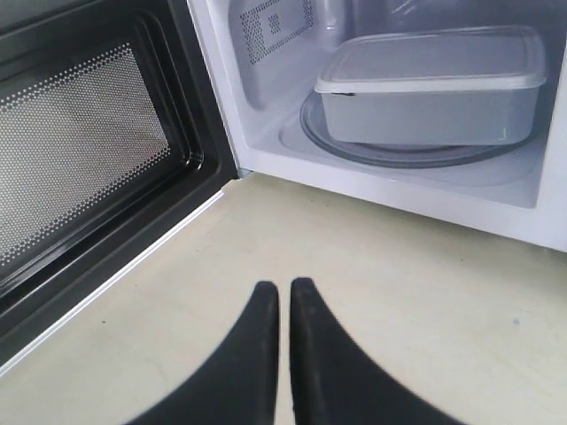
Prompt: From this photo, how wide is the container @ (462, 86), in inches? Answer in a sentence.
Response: From the image, the width of the container @ (462, 86) is estimated at 6.9 in.

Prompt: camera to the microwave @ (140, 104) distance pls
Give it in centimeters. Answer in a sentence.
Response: The depth of the microwave @ (140, 104) is 39.9 cm.

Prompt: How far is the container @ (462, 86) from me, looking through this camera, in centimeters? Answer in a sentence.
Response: The container @ (462, 86) appears at a camera distance of 34.0 cm.

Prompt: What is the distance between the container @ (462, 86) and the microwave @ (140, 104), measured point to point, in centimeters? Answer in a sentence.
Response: As the crow flies, the container @ (462, 86) to the microwave @ (140, 104) is 27.4 cm.

